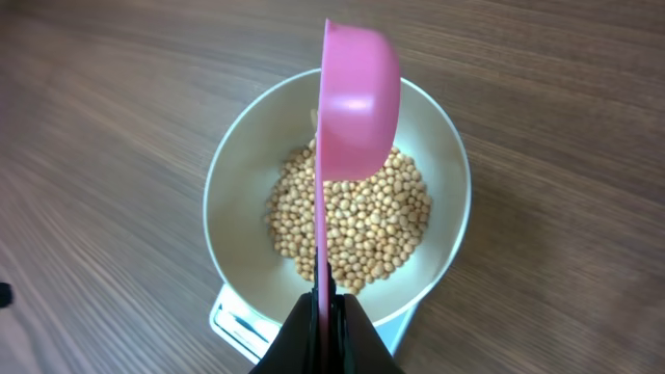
To be in line with the white kitchen scale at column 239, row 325, the fingertips should slide 7.7 cm to the left.
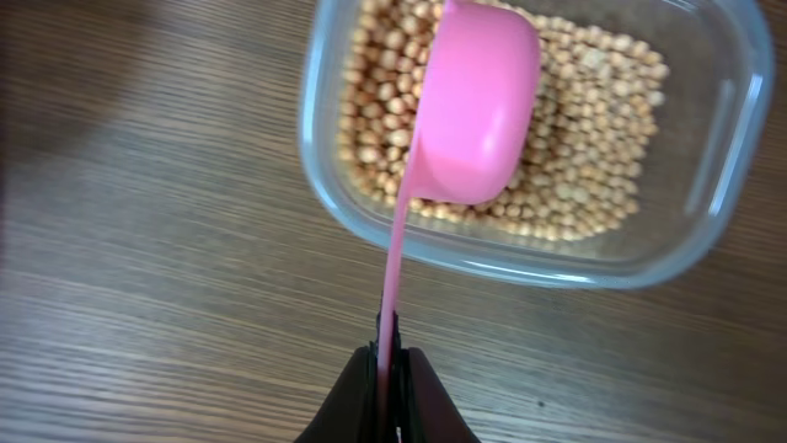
To be in line with the pink scoop at column 485, row 60, the fingertips should slide 2.9 cm to the right.
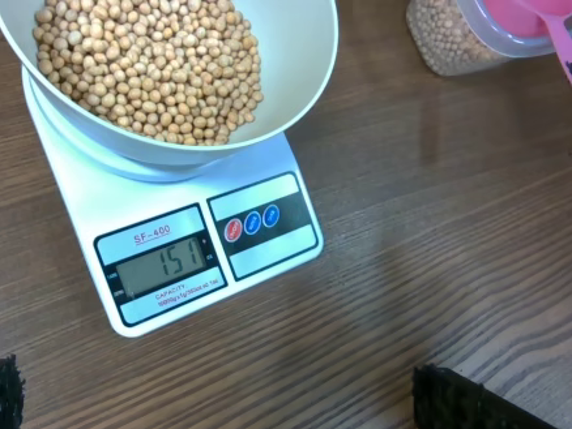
To be in line with the display, the fingertips should slide 3.8 cm to the left.
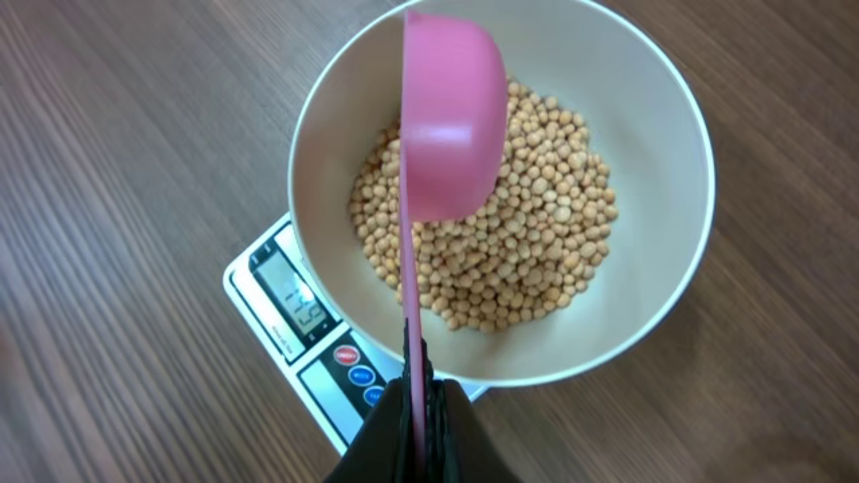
To be in line with the white bowl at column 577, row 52, the fingertips should slide 7.0 cm to the right.
